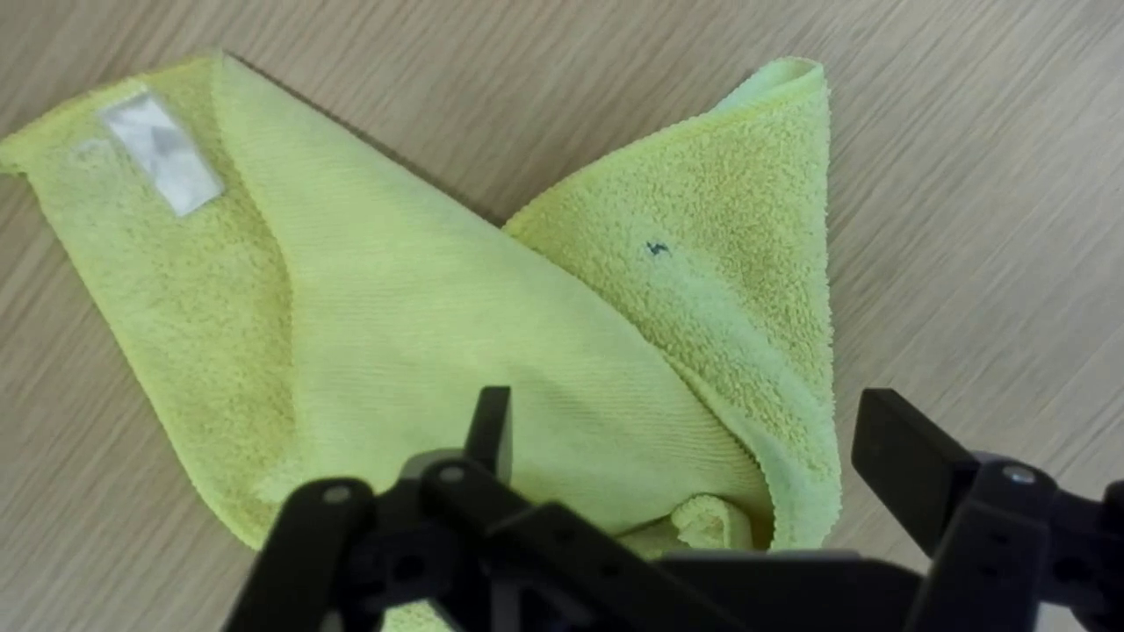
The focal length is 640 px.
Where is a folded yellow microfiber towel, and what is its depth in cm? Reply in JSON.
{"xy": [421, 306], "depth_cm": 18.7}
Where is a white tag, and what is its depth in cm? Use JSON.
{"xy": [162, 150], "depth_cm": 20.1}
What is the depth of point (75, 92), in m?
0.199
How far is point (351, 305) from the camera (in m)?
0.192
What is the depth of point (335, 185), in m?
0.192
